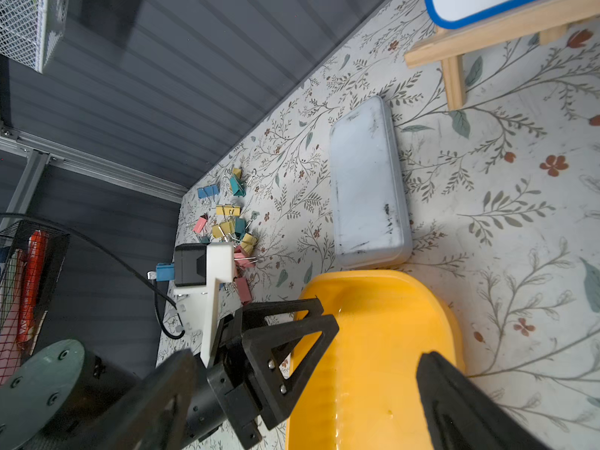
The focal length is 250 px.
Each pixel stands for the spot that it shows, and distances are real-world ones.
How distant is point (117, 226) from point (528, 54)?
0.970 meters

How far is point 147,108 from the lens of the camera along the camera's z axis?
60.2cm

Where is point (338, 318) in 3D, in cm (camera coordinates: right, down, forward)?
(4.6, 10.6, 30.6)

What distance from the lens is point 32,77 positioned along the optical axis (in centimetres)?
52.7

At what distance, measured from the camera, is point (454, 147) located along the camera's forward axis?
0.851 feet

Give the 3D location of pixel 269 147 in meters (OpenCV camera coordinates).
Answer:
(-0.065, -0.157, 0.545)

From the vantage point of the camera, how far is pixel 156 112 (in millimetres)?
614

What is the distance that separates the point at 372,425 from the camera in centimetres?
25.6

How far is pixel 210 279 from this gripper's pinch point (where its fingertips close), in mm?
134

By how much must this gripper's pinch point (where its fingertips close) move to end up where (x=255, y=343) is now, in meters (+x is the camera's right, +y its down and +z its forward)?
(-0.036, 0.033, 0.095)

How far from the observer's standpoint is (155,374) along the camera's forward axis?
0.081 metres

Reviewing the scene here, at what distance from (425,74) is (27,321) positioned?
79.7 centimetres

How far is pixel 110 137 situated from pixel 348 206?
705mm

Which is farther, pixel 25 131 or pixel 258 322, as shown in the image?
pixel 25 131

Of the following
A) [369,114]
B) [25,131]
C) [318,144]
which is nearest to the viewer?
[369,114]

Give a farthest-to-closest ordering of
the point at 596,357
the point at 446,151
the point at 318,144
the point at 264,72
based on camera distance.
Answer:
the point at 264,72
the point at 318,144
the point at 446,151
the point at 596,357

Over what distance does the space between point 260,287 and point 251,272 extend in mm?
43

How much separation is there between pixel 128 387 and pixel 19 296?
539mm

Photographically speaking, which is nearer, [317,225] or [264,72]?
[317,225]

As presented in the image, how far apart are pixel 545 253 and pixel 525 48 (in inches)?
7.17

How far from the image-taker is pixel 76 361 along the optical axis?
164 mm

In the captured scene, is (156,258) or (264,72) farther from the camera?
(156,258)

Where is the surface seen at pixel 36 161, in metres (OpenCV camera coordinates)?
(-0.699, -0.158, 0.691)

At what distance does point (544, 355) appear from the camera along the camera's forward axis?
0.181m

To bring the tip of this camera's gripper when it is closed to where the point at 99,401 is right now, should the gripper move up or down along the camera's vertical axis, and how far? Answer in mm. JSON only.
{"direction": "down", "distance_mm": 54}

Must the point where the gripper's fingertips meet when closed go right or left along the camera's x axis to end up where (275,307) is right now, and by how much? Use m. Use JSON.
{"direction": "left", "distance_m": 0.029}

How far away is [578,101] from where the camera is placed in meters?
0.195
